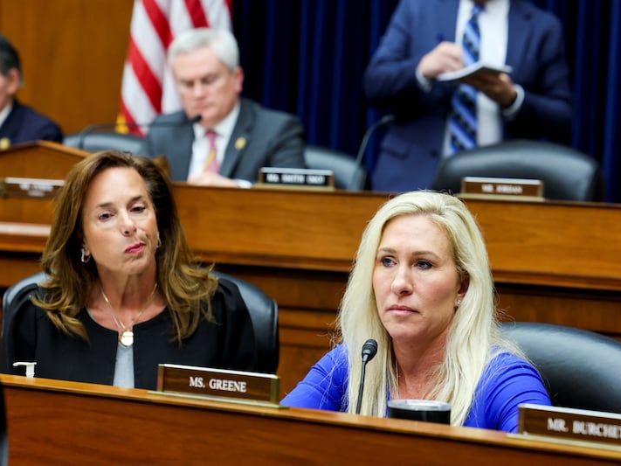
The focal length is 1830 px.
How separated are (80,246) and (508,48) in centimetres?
298

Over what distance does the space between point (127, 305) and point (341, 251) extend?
3.47 ft

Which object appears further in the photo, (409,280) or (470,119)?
(470,119)

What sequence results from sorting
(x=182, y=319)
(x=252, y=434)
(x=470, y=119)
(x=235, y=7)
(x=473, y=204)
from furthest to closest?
(x=235, y=7), (x=470, y=119), (x=473, y=204), (x=182, y=319), (x=252, y=434)

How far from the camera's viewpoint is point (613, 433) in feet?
8.02

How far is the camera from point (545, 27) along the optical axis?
7211 millimetres

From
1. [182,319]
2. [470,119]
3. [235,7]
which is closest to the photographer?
[182,319]

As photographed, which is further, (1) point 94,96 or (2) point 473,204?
(1) point 94,96

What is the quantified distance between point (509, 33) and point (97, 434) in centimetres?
460

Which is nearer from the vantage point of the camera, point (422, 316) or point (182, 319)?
point (422, 316)

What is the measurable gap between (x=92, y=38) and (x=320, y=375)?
22.0 ft

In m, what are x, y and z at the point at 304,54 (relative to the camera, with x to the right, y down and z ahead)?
(-0.03, -0.95, 9.75)

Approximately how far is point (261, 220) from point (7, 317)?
134 centimetres

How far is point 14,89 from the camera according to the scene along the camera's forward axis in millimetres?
7796

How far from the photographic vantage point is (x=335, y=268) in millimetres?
5441

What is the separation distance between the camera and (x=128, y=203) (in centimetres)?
457

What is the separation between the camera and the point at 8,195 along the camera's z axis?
606cm

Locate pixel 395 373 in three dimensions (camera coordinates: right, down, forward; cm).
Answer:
(18, 29, 381)

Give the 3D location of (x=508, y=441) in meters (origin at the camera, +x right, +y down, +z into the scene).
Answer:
(0.27, 0.28, 2.45)

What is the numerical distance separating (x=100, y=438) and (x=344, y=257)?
265 centimetres

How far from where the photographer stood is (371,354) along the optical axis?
11.1 feet

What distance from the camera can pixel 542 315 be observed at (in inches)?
202

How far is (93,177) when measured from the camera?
4.60 m
